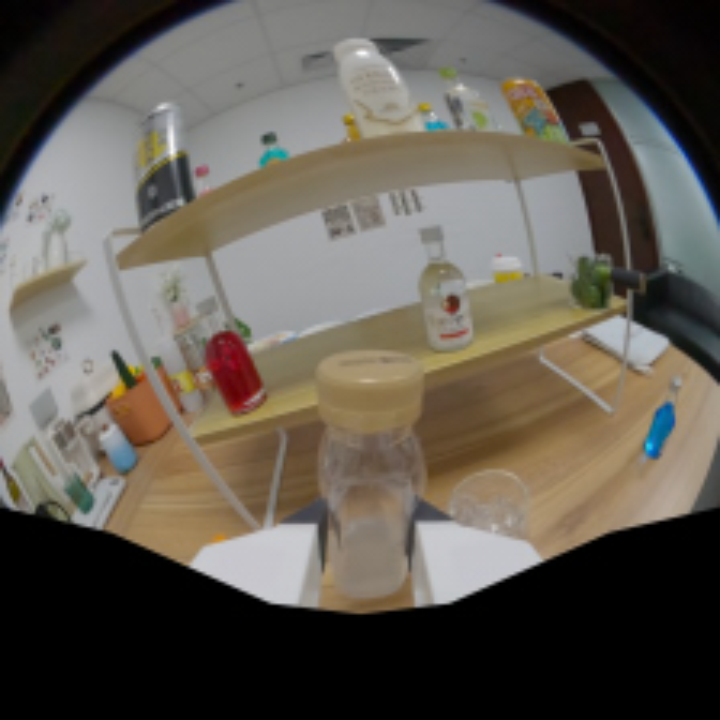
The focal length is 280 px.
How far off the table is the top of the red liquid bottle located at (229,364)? Its top is 22.6 cm up.
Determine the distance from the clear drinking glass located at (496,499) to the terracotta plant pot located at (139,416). Roughly 73.0 cm in a straight line.
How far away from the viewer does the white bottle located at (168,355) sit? The camera is 60.1 cm from the white bottle located at (168,355).
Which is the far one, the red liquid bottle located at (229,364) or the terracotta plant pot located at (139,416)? It's the terracotta plant pot.
